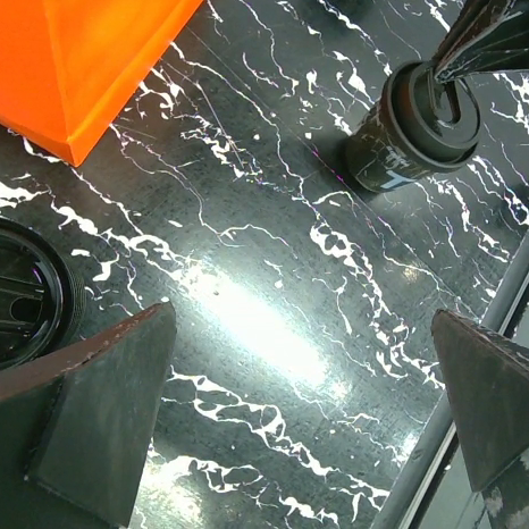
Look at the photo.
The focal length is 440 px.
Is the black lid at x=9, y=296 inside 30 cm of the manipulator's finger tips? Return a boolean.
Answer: True
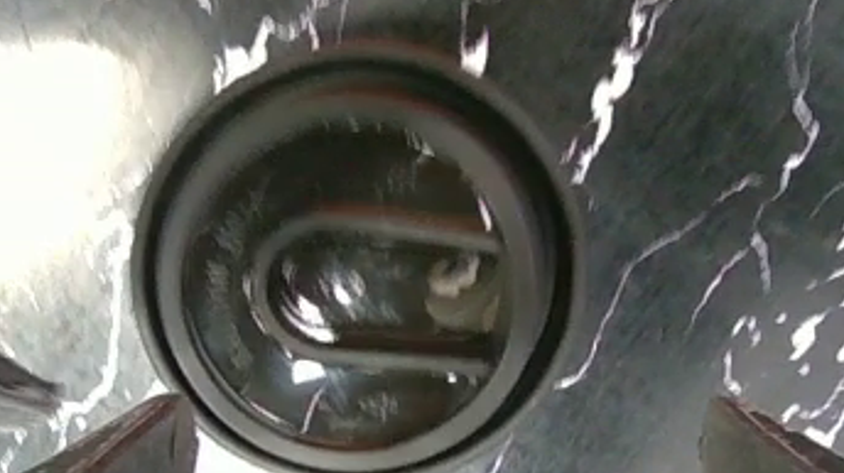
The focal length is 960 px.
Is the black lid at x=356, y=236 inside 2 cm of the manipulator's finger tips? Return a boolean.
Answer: False
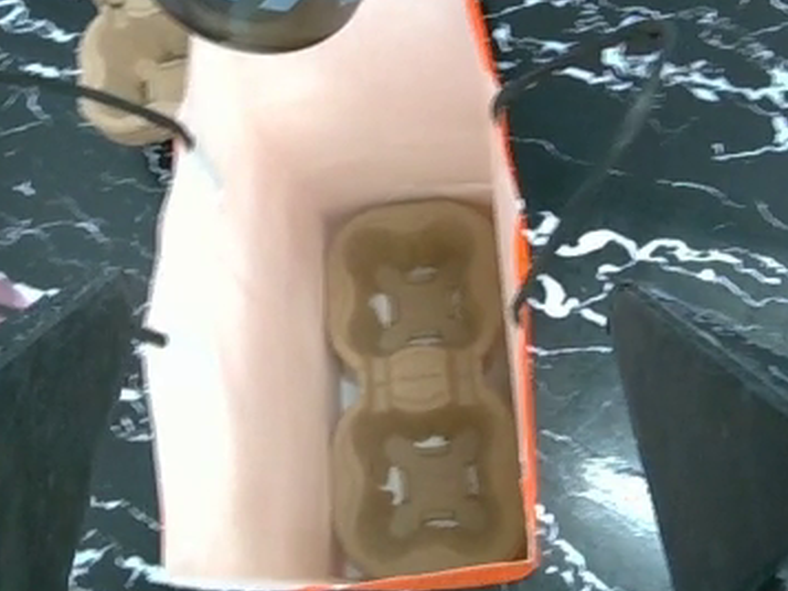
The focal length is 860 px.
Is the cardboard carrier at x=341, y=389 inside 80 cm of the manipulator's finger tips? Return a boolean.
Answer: True
